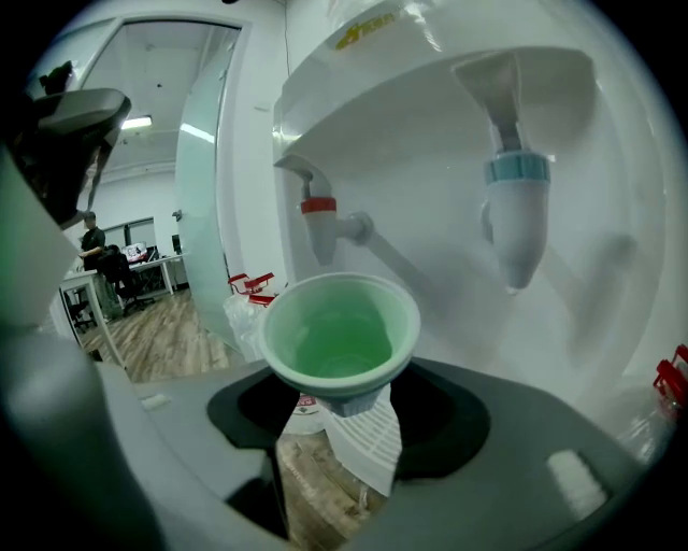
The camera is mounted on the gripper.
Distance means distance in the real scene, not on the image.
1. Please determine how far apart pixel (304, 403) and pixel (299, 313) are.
17.8 inches
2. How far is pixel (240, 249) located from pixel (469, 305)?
32.9 inches
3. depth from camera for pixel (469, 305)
3.6 inches
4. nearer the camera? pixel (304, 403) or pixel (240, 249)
pixel (304, 403)
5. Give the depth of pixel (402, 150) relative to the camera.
3.6 inches
